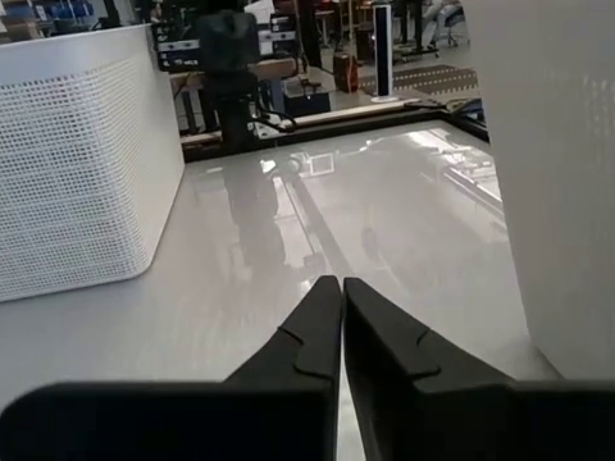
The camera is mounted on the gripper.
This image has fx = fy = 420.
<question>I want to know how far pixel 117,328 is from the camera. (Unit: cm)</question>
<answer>34.5 centimeters.</answer>
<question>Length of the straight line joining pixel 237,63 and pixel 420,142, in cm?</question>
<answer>31.4 centimeters.</answer>
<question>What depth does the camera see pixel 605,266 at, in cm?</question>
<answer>16.4 centimeters.</answer>
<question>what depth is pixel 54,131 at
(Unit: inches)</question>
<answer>12.5 inches.</answer>
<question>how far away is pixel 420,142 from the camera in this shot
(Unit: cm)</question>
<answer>66.0 centimeters.</answer>
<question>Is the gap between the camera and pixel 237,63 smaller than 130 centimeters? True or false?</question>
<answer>True.</answer>
